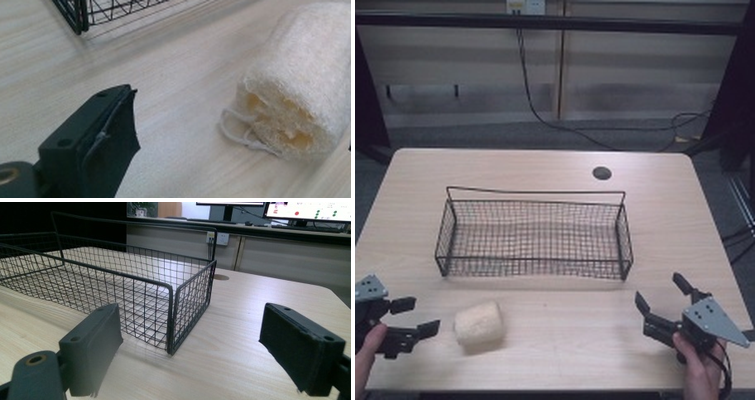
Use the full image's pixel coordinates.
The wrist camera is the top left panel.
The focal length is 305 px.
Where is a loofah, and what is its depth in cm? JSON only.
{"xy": [309, 81], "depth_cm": 14.2}
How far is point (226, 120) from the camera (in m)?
0.18
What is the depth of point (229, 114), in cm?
18.7
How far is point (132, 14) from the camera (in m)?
0.21
